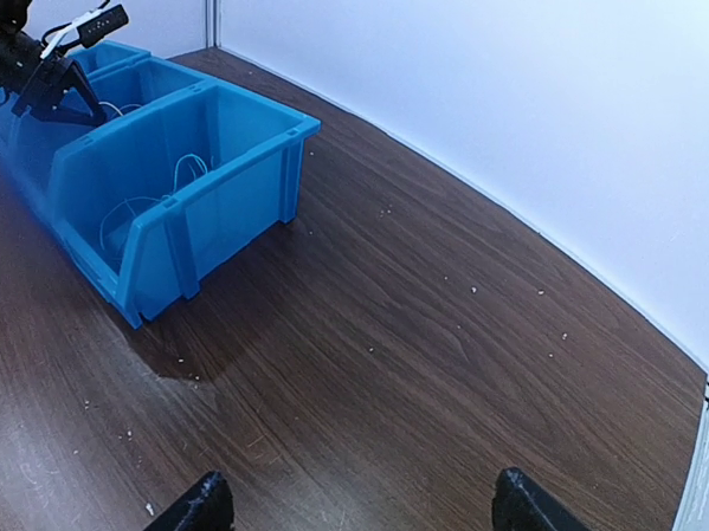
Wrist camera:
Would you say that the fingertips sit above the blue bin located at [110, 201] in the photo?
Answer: no
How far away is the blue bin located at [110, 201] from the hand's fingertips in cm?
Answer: 39.2 cm
